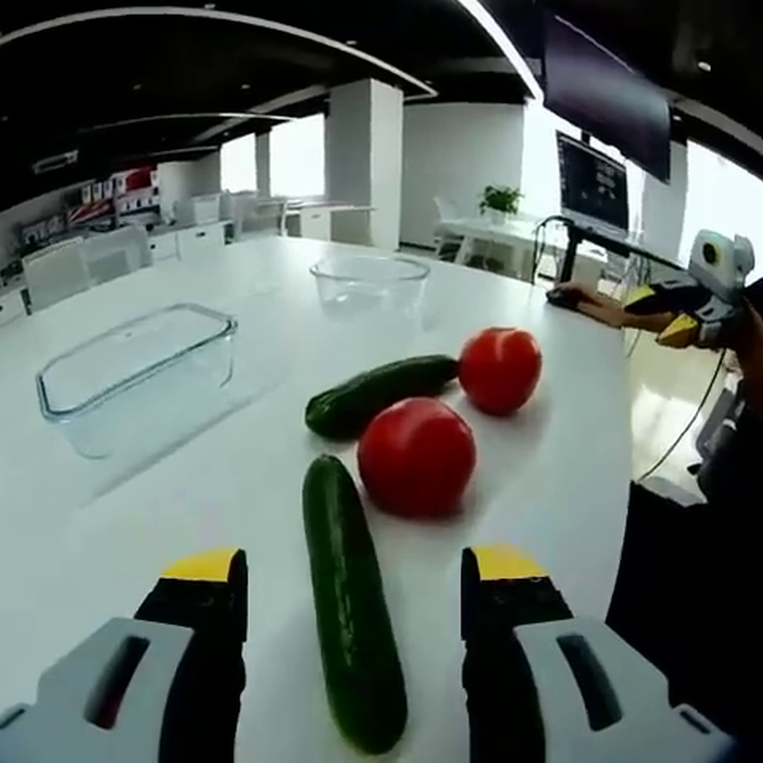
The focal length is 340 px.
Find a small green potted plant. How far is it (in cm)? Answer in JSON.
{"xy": [498, 202], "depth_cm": 228.6}
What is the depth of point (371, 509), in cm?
19.6
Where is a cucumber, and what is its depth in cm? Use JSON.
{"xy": [347, 580], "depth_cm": 12.9}
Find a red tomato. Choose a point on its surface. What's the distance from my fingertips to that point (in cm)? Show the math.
Where the fingertips would meet: at (346, 518), depth ≈ 12.4 cm
Red tomato: at (417, 449), depth ≈ 17.2 cm
Forward = object depth - fingertip depth = 17.2 - 12.4 = 4.8 cm
Right of the fingertips ≈ 3.6 cm
Down from the fingertips ≈ -1.9 cm
Distance = sqrt(forward^2 + right^2 + down^2) = sqrt(4.8^2 + 3.6^2 + (-1.9)^2) = 6.3 cm
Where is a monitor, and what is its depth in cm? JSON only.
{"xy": [593, 182], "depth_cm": 60.2}
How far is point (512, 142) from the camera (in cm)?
311.6
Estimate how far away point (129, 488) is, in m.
0.196
